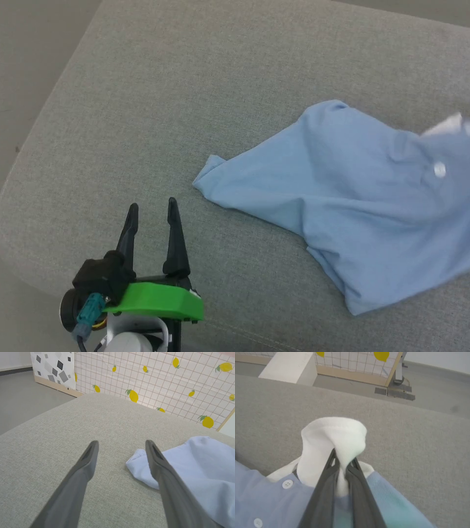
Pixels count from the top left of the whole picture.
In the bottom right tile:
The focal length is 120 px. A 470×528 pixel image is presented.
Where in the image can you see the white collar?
[332, 435]

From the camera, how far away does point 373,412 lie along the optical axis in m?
0.274

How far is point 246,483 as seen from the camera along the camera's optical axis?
145 mm

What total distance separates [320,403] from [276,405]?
0.321 feet

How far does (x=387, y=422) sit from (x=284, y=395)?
24.2 cm

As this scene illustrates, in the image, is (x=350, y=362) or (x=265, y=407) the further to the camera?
(x=350, y=362)

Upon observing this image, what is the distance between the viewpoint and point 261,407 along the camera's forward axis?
24.1 centimetres

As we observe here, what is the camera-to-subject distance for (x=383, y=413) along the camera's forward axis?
0.277 meters

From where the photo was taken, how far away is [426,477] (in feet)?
0.727

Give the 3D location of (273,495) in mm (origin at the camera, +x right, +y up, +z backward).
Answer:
(-93, -67, -132)

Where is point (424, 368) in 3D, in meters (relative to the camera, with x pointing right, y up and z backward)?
(0.469, 0.472, -0.830)

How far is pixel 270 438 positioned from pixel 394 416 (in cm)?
25.9

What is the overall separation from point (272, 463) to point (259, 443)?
0.170 ft

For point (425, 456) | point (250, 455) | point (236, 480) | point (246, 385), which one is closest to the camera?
point (236, 480)

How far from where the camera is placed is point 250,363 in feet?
2.547

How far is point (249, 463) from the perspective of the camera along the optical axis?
0.190m

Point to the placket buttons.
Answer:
(287, 484)

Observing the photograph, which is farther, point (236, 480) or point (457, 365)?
point (457, 365)

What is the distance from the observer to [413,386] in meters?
0.815
